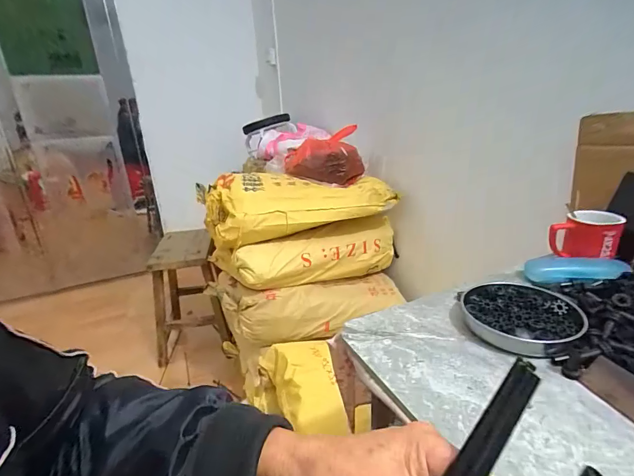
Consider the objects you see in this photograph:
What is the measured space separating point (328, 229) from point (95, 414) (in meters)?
1.053

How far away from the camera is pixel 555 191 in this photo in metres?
1.151

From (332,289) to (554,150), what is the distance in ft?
2.644

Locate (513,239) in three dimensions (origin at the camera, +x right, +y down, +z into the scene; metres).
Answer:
(0.763, 0.007, 1.364)

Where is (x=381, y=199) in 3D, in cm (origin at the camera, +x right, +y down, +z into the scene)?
(22.5, -13.4, 121.7)

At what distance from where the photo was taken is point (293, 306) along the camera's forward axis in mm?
1164

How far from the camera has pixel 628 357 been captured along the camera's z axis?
1.208 ft

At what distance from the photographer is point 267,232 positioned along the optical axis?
1.120 metres

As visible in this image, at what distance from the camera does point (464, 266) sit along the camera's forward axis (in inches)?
60.31

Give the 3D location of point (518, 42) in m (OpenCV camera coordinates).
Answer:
(0.341, -0.331, 0.593)

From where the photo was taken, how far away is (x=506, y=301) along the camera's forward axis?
19.56 inches

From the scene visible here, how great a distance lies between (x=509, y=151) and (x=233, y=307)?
0.985 metres

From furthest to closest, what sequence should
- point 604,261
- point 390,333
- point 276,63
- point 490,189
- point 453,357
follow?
point 276,63
point 490,189
point 604,261
point 390,333
point 453,357

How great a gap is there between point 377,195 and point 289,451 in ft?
3.525

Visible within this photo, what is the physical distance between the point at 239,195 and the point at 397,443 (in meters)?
1.055

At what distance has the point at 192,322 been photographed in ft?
5.340

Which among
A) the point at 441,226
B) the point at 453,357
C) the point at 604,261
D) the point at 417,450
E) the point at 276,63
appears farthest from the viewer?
the point at 276,63

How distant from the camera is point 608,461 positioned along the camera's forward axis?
0.294 meters

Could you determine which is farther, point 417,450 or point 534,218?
point 534,218

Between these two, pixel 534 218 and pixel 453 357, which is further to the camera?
pixel 534 218

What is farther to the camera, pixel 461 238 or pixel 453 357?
pixel 461 238

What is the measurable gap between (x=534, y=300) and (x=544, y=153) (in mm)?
730

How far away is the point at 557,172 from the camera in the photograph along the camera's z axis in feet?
3.577
